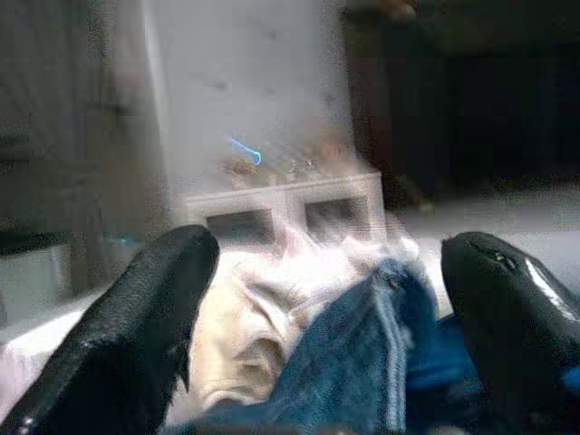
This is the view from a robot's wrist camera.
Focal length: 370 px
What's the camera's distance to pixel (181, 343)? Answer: It's 7.6 centimetres away.
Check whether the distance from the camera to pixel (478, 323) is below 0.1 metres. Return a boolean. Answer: true
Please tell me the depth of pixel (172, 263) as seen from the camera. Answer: Around 7.6 centimetres.
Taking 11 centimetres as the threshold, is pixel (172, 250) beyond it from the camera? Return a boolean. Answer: false
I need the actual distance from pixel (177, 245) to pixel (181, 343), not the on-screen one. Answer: It's about 2.2 centimetres.
